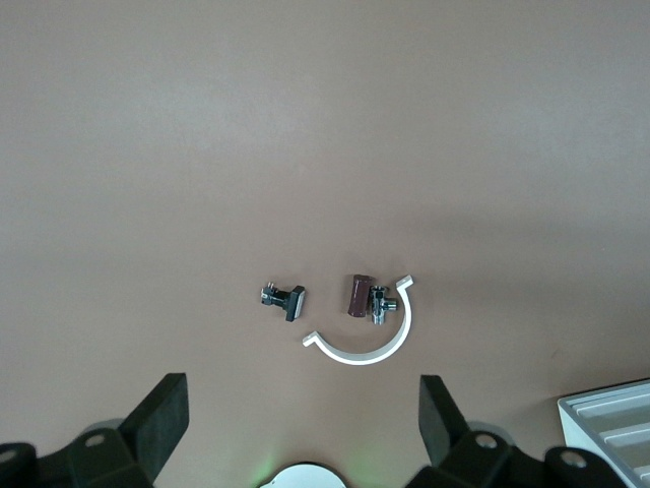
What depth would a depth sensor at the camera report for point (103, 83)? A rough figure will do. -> approx. 567 millimeters
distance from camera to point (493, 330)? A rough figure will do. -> approx. 624 millimeters
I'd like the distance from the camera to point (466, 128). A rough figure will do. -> approx. 558 millimeters
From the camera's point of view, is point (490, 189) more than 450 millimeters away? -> yes
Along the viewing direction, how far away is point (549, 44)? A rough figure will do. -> approx. 528 millimeters
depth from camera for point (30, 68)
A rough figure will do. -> approx. 566 millimeters
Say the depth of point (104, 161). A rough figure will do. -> approx. 592 millimeters
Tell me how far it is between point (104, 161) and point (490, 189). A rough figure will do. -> approx. 579 millimeters
